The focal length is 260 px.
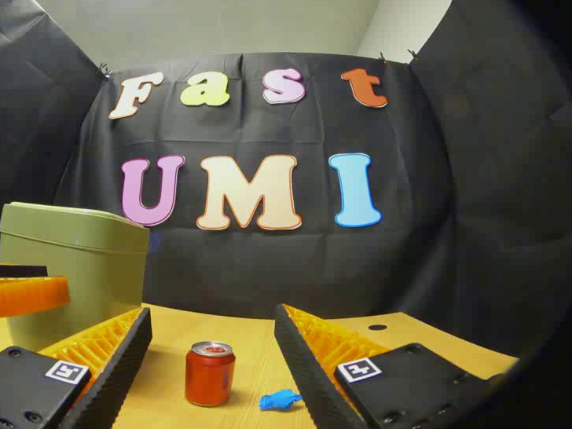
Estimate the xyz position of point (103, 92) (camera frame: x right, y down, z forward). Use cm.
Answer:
(-109.3, -88.3, 106.9)

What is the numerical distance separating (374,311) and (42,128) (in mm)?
1661

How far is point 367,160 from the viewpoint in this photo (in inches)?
36.41

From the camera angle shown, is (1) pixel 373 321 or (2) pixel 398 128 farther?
(2) pixel 398 128

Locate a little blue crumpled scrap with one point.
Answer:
(280, 400)

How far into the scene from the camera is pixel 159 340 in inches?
20.31

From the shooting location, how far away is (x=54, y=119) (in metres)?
0.723

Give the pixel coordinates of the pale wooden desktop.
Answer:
(419, 335)

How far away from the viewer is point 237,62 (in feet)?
3.695

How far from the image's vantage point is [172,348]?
1.583 feet

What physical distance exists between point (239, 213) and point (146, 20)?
1.657 meters

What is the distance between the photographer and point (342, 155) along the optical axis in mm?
935

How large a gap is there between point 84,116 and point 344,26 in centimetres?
199.9

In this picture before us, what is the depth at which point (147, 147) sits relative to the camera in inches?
38.24

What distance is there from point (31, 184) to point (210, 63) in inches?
47.30

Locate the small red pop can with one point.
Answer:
(209,374)

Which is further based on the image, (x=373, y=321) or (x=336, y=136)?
(x=336, y=136)

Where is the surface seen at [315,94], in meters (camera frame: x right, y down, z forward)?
(0.172, -0.620, 1.045)

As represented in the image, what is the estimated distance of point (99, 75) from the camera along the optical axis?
1.057m
